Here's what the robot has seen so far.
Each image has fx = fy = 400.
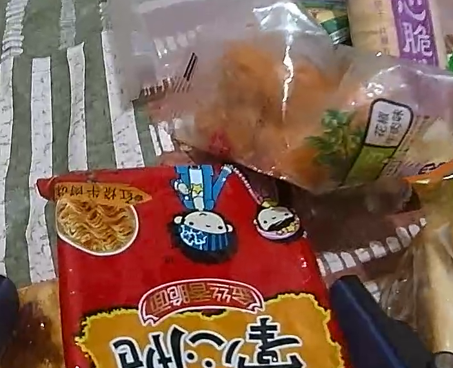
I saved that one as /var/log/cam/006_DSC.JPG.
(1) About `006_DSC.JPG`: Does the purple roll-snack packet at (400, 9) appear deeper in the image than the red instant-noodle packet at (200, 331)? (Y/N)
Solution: Y.
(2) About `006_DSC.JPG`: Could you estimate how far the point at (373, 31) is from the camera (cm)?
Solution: 13.5 cm.
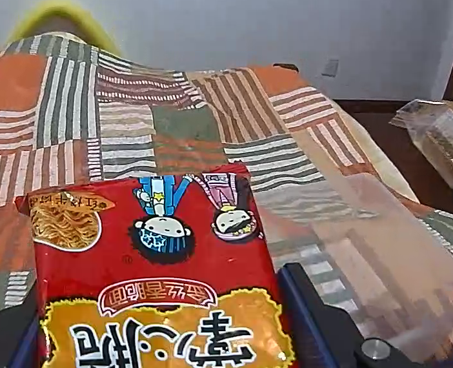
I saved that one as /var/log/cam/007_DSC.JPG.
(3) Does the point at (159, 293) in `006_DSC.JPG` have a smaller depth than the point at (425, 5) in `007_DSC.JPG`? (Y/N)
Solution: Y.
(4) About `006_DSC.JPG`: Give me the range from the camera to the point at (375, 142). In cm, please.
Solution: 10.3 cm.
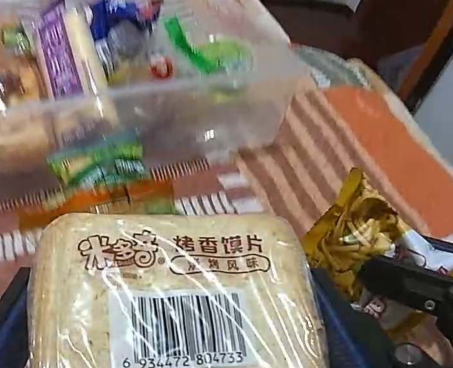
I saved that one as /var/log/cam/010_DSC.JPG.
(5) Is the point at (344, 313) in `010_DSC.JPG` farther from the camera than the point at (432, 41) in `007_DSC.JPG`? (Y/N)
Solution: N.
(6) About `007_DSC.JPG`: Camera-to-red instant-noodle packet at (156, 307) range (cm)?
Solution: 9.0 cm.
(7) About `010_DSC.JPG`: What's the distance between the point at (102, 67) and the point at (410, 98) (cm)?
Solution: 133.5 cm.
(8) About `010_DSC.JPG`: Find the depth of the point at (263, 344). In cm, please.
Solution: 9.0 cm.
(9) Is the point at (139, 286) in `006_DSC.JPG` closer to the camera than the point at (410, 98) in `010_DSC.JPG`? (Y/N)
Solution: Y.
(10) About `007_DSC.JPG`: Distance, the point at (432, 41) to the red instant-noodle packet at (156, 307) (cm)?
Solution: 238.9 cm.
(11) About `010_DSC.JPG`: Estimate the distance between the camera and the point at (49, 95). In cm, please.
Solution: 24.0 cm.
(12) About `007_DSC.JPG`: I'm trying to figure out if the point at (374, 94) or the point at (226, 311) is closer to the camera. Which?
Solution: The point at (226, 311).
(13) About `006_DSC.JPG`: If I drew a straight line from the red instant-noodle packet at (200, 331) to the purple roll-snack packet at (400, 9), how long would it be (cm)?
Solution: 13.6 cm.
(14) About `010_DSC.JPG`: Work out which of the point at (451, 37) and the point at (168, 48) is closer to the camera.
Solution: The point at (168, 48).
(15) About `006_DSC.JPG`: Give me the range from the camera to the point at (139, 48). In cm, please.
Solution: 16.7 cm.
